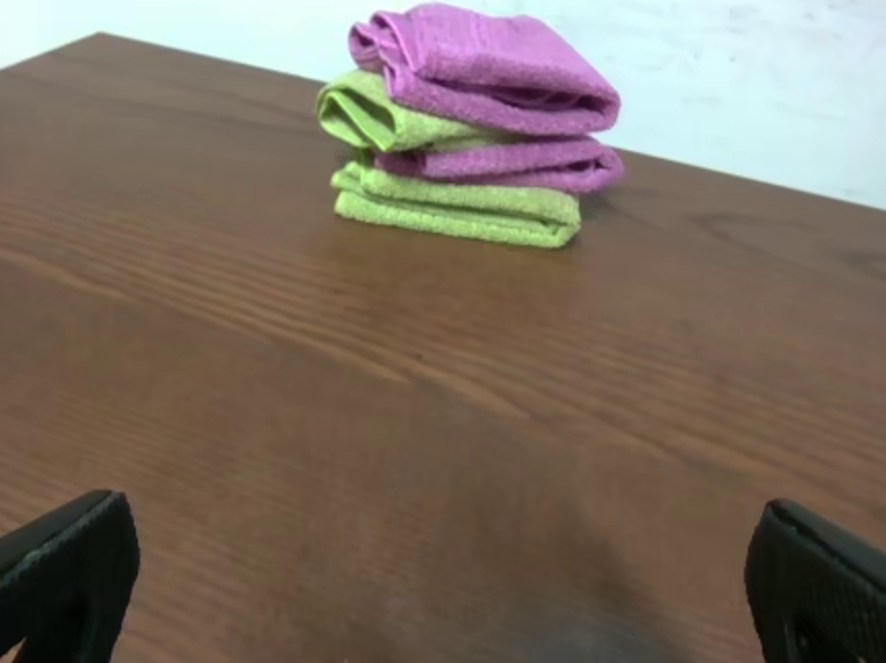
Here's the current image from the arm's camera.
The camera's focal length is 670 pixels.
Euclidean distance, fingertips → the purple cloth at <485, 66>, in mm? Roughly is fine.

341 mm

